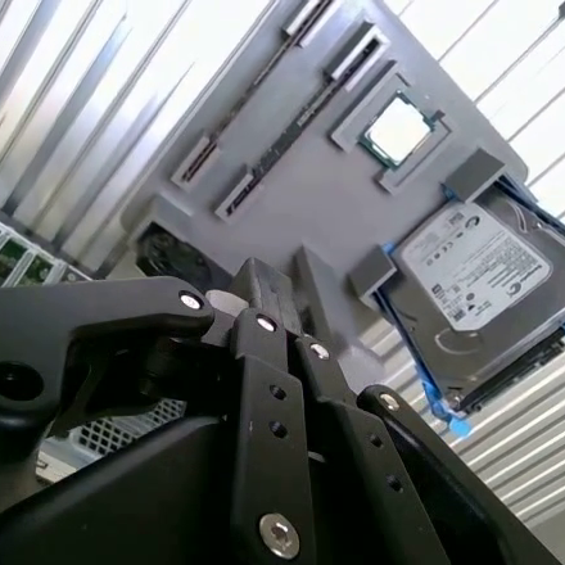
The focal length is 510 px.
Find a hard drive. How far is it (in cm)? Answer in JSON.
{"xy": [489, 283], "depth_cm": 28.8}
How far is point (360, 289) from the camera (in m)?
0.36
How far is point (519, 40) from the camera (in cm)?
31.4
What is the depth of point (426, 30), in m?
0.31
